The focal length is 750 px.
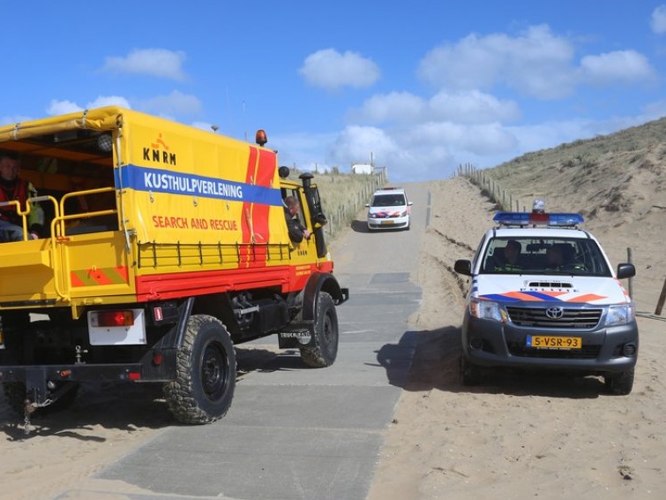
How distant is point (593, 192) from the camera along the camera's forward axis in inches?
1565

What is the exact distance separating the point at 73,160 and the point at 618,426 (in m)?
6.69

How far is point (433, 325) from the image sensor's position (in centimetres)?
1404

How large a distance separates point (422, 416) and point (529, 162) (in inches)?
2556

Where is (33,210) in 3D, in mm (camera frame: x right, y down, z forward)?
(-2888, -378, 7051)

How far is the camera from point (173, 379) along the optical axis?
6606 millimetres

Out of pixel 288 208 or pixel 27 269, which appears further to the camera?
pixel 288 208

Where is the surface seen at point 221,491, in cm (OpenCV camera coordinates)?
(-79, 171, 526)

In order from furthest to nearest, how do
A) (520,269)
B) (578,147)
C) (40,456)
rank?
(578,147), (520,269), (40,456)

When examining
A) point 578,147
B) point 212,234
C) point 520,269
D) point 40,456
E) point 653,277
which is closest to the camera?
point 40,456

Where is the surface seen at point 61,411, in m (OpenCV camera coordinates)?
(-3.01, 1.79, 8.14)

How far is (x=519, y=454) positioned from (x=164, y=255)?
134 inches

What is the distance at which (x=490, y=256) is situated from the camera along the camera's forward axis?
31.1 feet

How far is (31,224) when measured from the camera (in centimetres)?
731

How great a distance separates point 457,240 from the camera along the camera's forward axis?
30439mm

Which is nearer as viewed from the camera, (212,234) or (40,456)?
(40,456)

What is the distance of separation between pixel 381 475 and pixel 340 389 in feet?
10.3

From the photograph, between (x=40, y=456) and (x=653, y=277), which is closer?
(x=40, y=456)

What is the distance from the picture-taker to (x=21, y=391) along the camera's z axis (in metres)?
7.58

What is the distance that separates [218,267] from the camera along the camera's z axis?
7.58 metres

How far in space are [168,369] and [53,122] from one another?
2440 mm

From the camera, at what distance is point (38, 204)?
298 inches

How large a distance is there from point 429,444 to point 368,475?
929 mm
